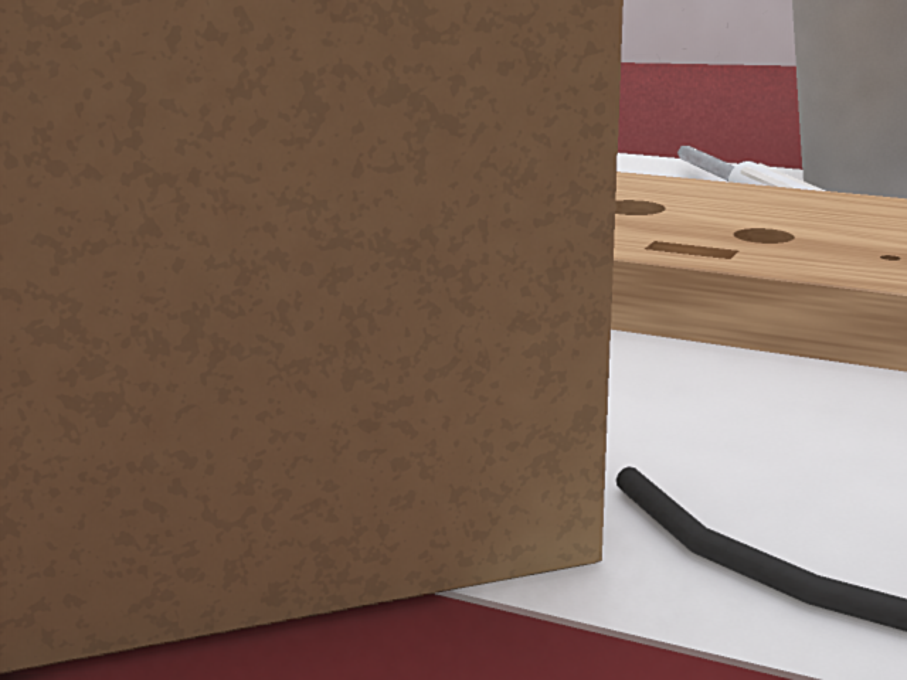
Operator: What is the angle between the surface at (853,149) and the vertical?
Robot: 8 deg
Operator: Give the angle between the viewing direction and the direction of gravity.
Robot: 71 deg
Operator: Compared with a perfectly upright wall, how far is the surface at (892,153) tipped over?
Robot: 8 deg
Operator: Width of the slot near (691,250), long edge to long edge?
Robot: 0.011 metres
